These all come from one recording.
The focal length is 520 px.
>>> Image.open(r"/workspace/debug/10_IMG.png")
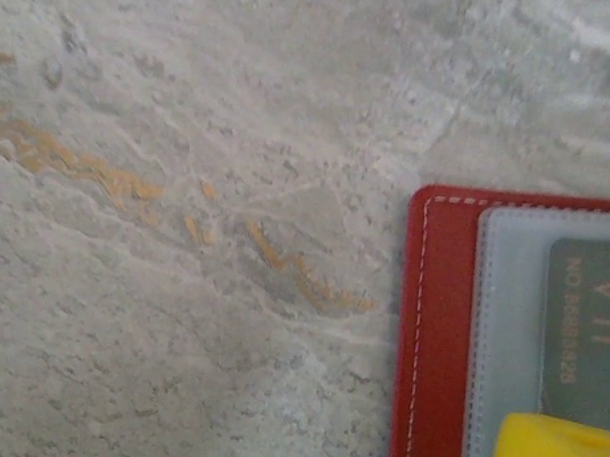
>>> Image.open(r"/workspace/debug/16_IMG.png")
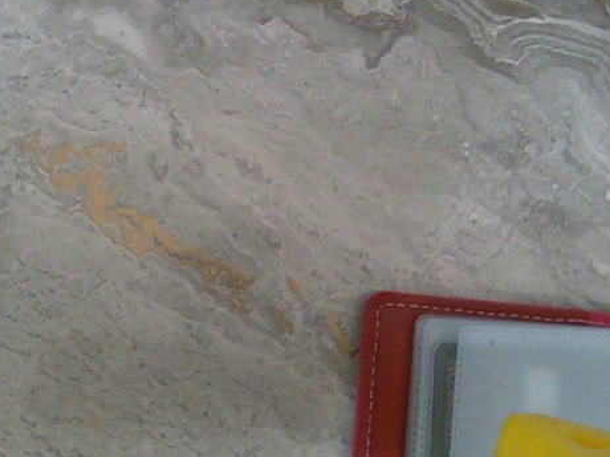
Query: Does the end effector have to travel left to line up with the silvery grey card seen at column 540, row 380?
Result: No
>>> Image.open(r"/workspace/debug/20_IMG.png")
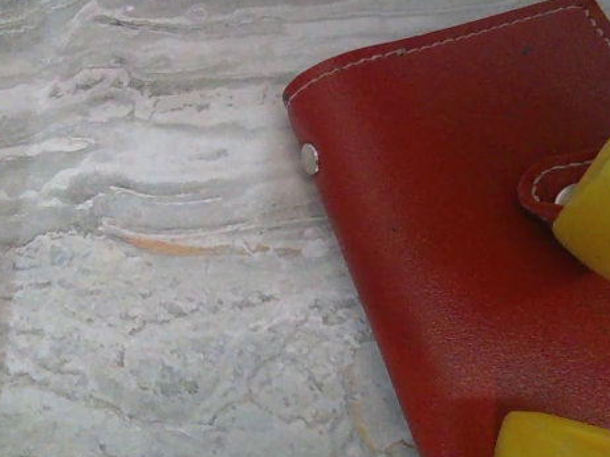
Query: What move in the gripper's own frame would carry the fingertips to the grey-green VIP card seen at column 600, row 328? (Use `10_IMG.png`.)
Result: Right: 7.9 cm, then up: 0.8 cm, then forward: 2.6 cm
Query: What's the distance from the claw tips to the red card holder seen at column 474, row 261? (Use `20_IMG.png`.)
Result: 5.6 cm
